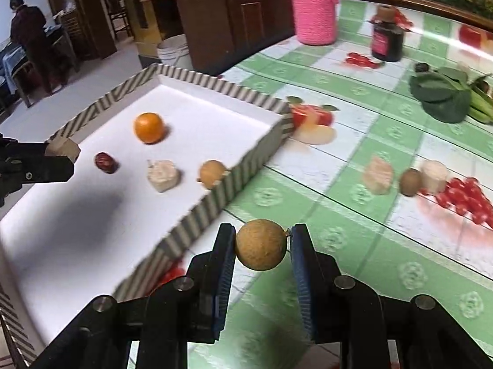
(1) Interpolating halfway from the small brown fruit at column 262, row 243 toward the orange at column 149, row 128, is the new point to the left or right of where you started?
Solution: Left.
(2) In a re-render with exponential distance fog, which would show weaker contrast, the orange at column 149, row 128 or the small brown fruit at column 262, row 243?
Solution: The orange.
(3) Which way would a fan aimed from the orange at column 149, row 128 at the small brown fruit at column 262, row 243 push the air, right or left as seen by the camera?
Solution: Right.
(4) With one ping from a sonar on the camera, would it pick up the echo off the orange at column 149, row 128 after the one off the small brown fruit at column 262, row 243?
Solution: Yes.
